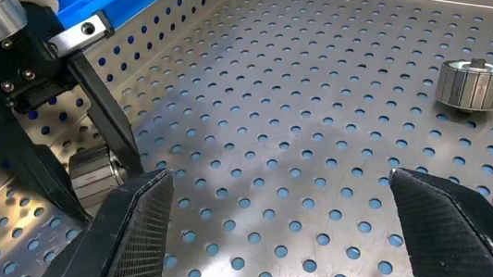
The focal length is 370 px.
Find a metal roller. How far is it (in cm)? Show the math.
Position in the image: (476, 84)
Edge pixels: (465, 110), (481, 59)
Size in pixels = √((481 - 465)² + (110 - 59)²) = 53 px
Actual size ≈ 3.1 cm
Distance from the camera = focal length × actual size / size in pixels = 370 × 3.1 / 53 = 21.6 cm
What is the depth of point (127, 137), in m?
0.198
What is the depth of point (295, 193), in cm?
20.7
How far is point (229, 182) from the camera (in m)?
0.219
